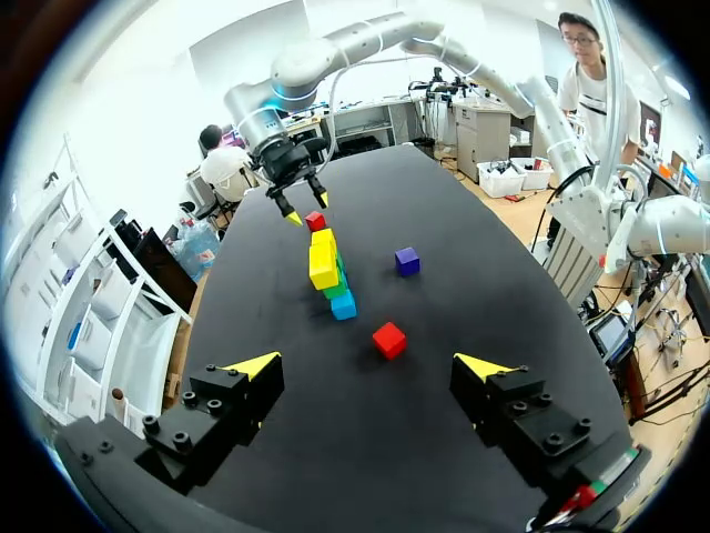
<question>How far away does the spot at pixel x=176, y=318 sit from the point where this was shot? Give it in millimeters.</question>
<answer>1306mm, roughly.</answer>
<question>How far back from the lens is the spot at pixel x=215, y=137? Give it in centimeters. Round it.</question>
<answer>About 152cm from the camera.</answer>
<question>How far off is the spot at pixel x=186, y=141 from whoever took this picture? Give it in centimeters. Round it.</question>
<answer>I'd say 207cm.</answer>
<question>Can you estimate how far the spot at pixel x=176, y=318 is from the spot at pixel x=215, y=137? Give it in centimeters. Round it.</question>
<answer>Somewhere around 157cm.</answer>
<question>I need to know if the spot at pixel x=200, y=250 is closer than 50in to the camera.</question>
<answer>no</answer>
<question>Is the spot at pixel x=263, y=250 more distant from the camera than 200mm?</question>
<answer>yes</answer>
